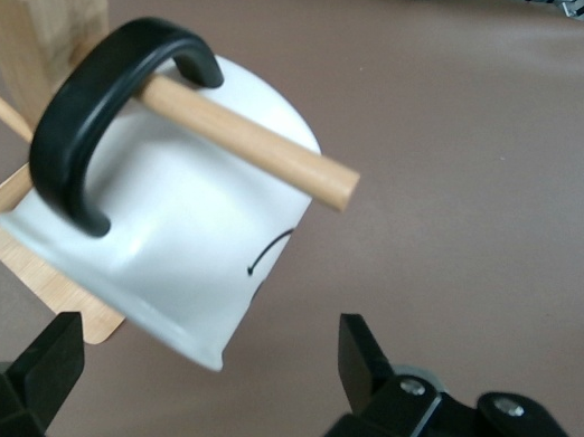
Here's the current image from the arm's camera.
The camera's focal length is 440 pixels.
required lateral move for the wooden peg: Right
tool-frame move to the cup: 0.0 centimetres left, 5.0 centimetres up, 3.1 centimetres back
